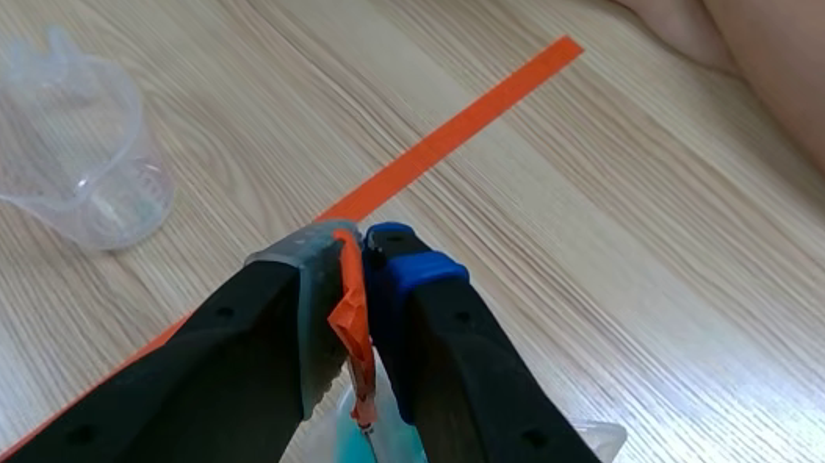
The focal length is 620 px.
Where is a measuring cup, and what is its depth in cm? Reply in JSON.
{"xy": [55, 172], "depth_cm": 40.9}
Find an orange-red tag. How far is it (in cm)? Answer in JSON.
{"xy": [351, 319], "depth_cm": 10.5}
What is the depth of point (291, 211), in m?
0.40
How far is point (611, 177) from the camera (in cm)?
40.1
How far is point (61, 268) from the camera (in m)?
0.38
